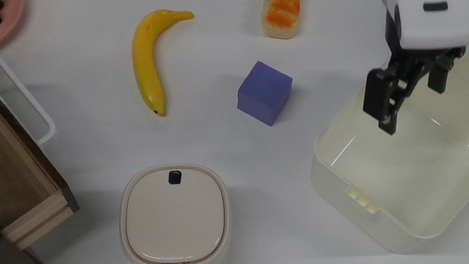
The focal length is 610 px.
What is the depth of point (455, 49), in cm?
72.1
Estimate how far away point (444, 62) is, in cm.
70.0
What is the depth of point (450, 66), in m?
0.73
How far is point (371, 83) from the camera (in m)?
0.66
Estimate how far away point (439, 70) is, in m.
0.74
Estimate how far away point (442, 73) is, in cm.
73.8
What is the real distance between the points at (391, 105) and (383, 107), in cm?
2.3
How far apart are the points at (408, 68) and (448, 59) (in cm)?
7.0
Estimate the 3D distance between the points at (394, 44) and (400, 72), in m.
0.03
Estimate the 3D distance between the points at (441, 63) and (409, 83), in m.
0.05
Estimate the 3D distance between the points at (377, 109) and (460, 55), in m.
0.14
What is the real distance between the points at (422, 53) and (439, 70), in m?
0.12
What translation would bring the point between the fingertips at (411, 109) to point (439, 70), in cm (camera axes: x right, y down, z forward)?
3.1, -4.6, -1.2
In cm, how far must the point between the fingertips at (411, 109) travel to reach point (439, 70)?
5.7
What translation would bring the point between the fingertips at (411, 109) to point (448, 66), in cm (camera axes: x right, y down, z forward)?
3.5, -5.0, -2.8
